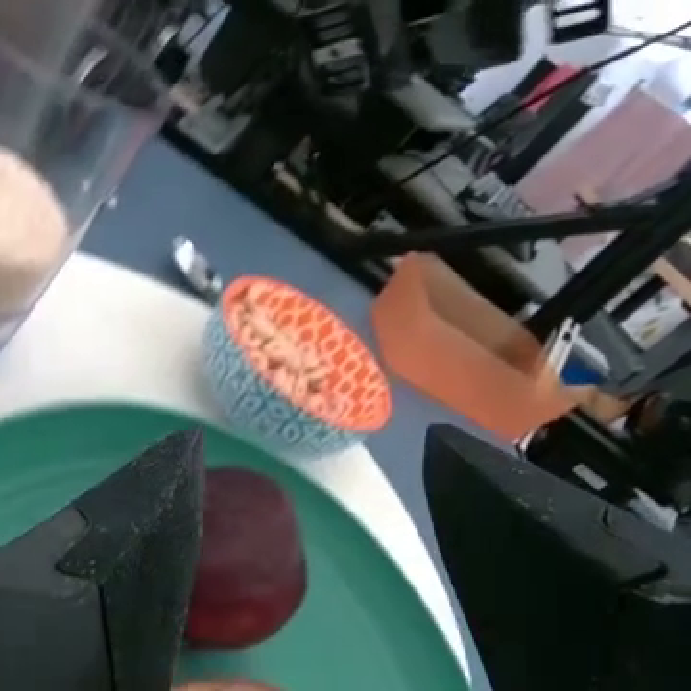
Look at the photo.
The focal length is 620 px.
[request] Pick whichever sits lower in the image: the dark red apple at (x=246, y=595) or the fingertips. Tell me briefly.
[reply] The dark red apple at (x=246, y=595) is lower in the image.
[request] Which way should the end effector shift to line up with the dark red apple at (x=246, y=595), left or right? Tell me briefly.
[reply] Left, as far as I can tell.
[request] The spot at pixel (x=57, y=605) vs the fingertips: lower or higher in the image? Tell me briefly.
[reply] The spot at pixel (x=57, y=605) is lower in the image.
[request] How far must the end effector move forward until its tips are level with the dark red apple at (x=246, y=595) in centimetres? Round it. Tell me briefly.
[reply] 7 cm.
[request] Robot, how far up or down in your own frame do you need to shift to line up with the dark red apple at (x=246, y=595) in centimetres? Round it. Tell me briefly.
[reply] Looks like 10 cm down.
